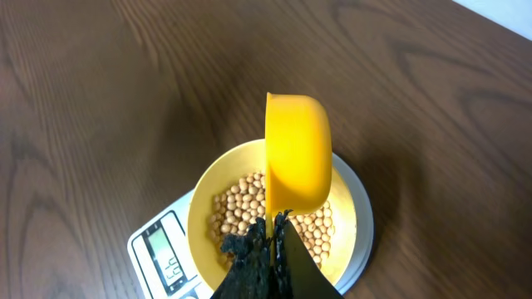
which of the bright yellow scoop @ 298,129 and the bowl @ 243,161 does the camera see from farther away My answer is the bowl.
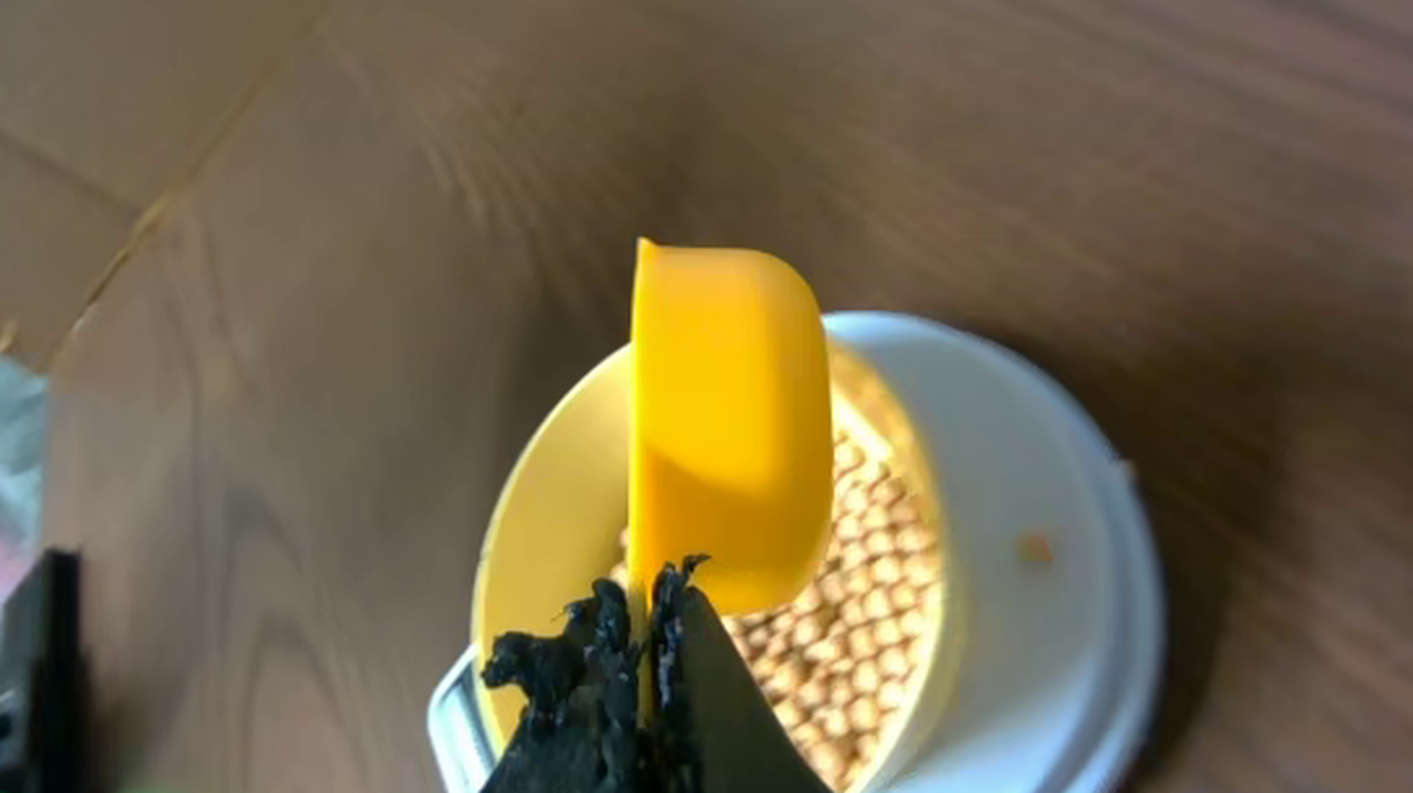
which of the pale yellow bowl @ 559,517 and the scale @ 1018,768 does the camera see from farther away My answer is the pale yellow bowl.
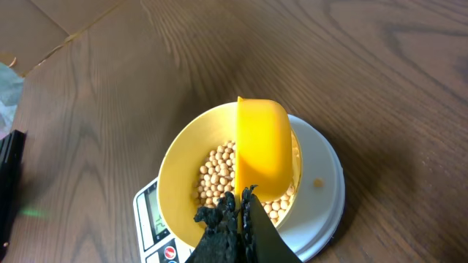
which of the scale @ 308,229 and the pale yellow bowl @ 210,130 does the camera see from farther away My answer is the pale yellow bowl.
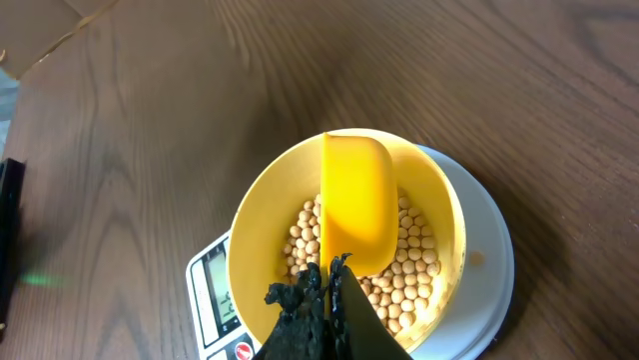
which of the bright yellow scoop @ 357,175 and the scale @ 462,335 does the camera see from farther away My answer is the scale.
